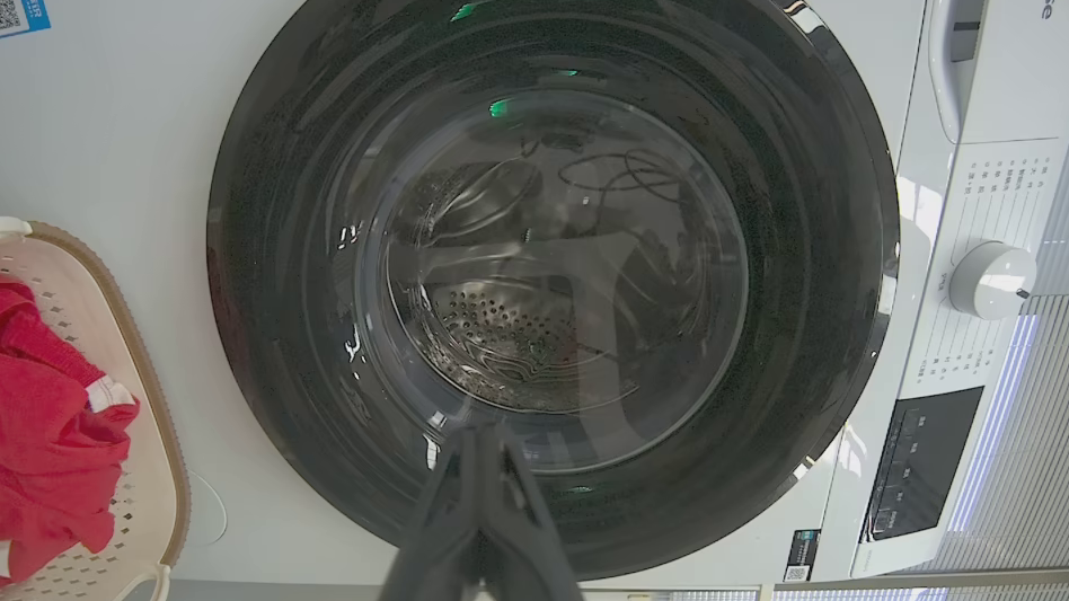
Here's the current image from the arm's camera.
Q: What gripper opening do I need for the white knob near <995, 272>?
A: 4.5 centimeters
